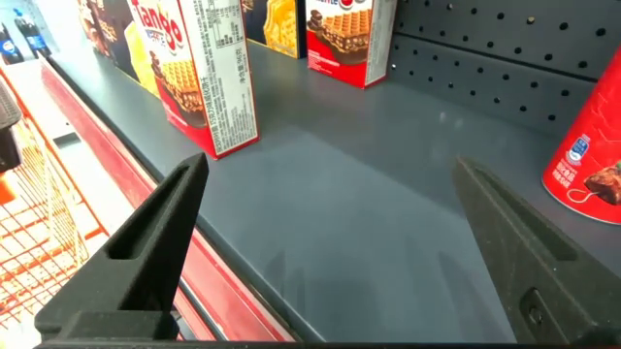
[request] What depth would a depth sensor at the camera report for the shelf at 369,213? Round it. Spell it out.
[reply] Twenty-five centimetres
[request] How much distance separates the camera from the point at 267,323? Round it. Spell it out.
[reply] Nineteen centimetres
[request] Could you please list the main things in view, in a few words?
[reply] Boxes, red canister, shelf, orange basket, bottles, gripper fingers
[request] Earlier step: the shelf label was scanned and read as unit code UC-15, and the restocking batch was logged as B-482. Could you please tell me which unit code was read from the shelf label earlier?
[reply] The unit code read from the shelf label was UC-15.
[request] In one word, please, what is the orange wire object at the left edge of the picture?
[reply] Basket
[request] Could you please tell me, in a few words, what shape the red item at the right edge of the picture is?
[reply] Cylindrical, like a can
